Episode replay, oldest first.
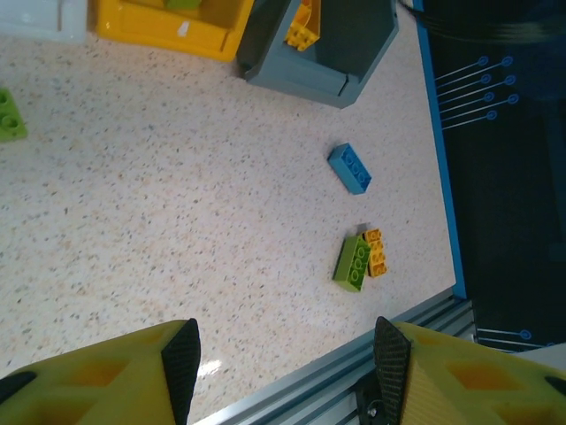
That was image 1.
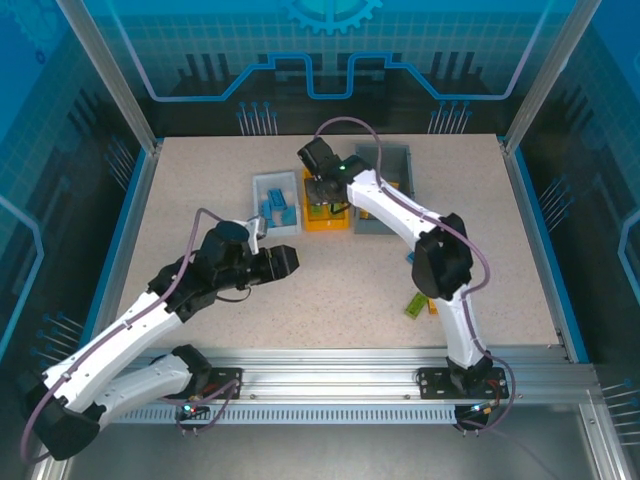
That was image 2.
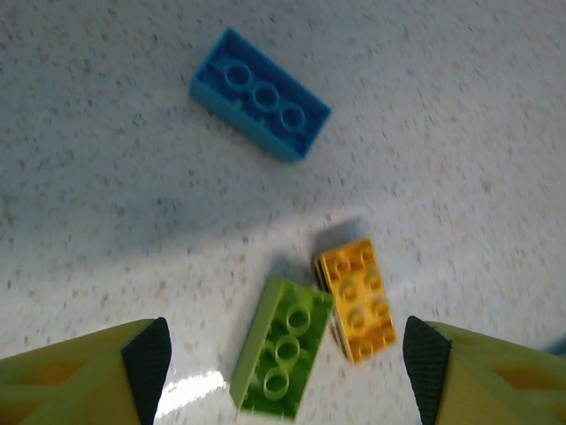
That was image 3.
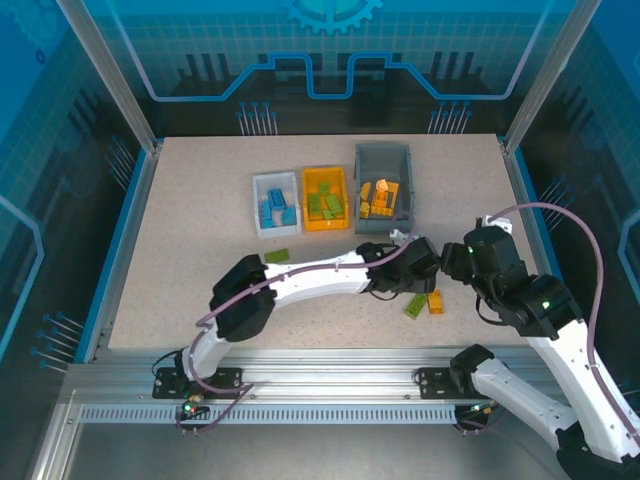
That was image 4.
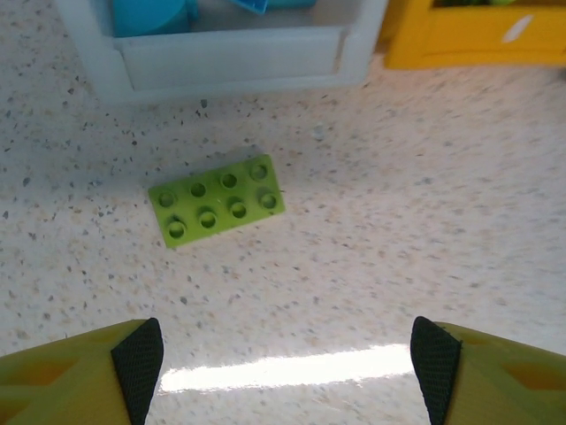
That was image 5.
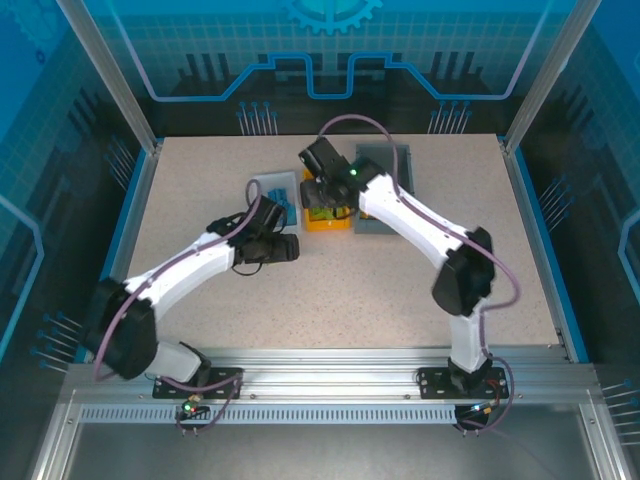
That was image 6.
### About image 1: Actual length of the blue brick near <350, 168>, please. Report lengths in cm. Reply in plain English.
Estimated 7.0 centimetres.

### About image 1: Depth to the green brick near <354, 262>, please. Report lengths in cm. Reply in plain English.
Depth: 42.9 centimetres.

